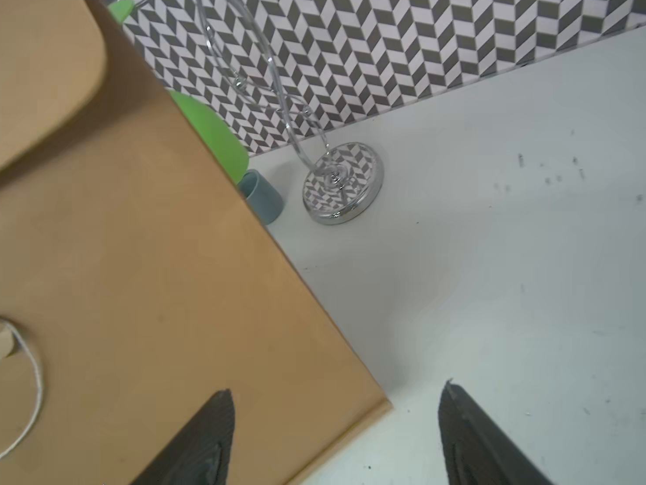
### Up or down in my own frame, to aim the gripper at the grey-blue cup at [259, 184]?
down

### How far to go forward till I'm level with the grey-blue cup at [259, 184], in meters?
0.429

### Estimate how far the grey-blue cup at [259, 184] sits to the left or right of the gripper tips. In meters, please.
left 0.098

